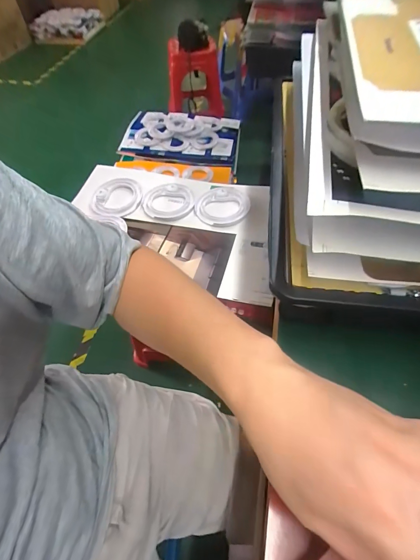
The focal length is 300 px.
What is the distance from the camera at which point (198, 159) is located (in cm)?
139.7

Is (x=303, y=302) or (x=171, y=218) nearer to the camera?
(x=303, y=302)

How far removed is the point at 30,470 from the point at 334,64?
0.57 meters

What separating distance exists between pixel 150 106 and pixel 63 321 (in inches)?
74.62

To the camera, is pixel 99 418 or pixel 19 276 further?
pixel 99 418

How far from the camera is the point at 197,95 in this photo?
2.00 meters

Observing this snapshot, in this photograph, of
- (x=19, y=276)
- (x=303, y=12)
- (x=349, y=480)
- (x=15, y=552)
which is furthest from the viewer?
(x=303, y=12)

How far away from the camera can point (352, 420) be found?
0.555ft

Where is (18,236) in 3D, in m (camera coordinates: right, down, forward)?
(-0.144, -0.033, 0.227)

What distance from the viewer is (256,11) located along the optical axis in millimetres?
679

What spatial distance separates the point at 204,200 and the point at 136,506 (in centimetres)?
62.5

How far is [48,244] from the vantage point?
0.24 metres

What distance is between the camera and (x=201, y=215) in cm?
73.6

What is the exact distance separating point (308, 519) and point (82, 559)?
303mm

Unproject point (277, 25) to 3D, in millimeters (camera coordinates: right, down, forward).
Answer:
(144, -541, 642)

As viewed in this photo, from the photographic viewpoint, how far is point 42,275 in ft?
0.82

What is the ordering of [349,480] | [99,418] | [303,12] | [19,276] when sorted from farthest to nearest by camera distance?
[303,12] > [99,418] > [19,276] > [349,480]

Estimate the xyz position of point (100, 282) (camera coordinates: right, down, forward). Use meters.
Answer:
(-0.106, 0.002, 0.292)

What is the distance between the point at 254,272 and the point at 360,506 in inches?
19.89

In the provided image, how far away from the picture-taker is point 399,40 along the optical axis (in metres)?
0.25

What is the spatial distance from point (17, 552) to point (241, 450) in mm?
288

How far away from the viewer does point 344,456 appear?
154 millimetres

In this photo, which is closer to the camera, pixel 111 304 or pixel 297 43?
pixel 111 304
